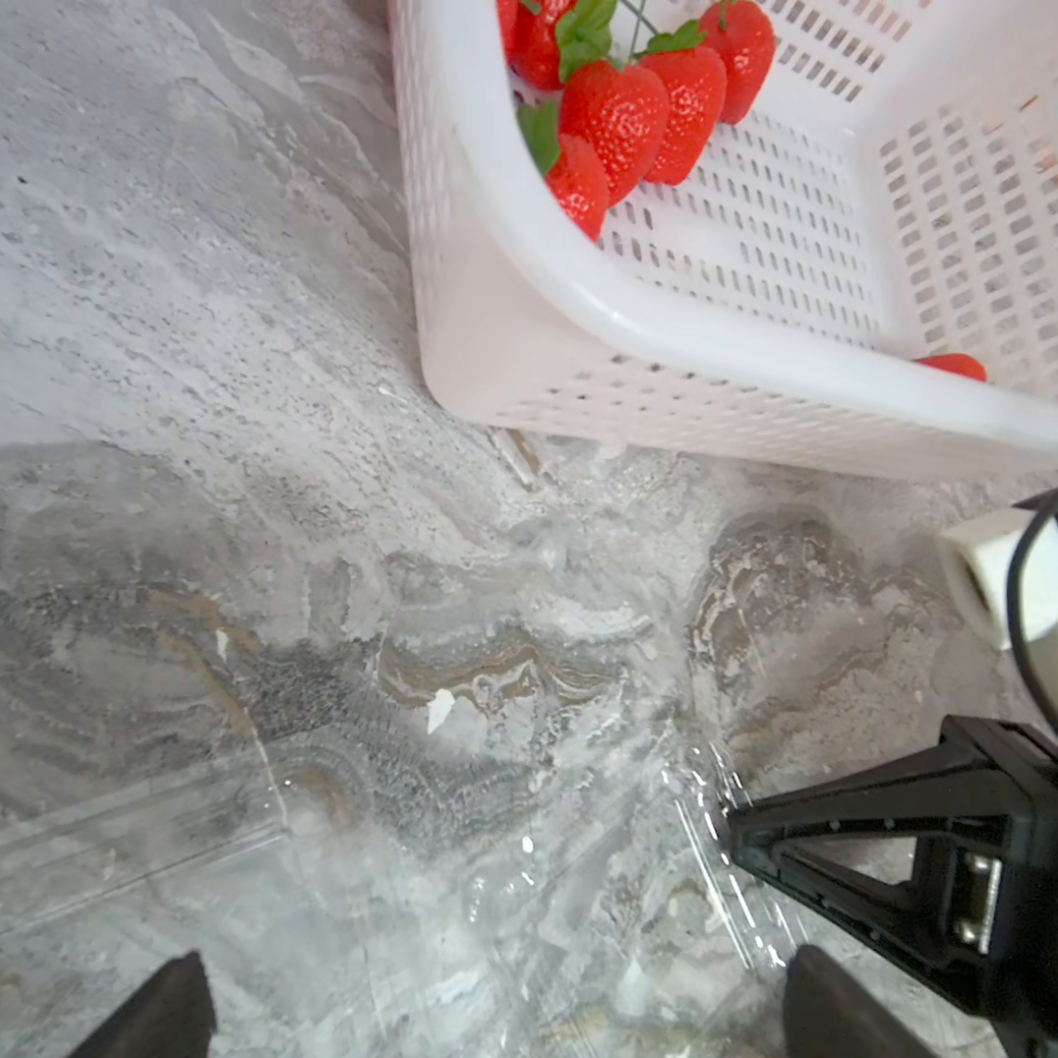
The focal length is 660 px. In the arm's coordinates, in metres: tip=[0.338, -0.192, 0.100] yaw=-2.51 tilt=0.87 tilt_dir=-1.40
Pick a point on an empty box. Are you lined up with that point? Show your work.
Empty box: pixel (386, 919)
Where the gripper would land if lowered vertically: (338, 905)
Gap right in the image ≈ 0.013 m
Gap up in the image ≈ -0.004 m
Image right, in the arm's axes = (cos(yaw), sin(yaw)) = (cos(-2.51), sin(-2.51)) = (-0.807, -0.590)
Image up, in the arm's axes = (-sin(yaw), cos(yaw)) = (0.590, -0.807)
Move = gap right × image right + gap up × image up = 0.013 × (-0.807, -0.590) + (-0.004) × (0.590, -0.807) = (-0.013, -0.004) m
Goal = tip + move = (0.338, -0.192) + (-0.013, -0.004) = (0.325, -0.196) m
Distance to move = √((-0.013)² + (-0.004)²) = 0.014 m
Lined up (within 0.02 m)? 0.014 < 0.02, so yes
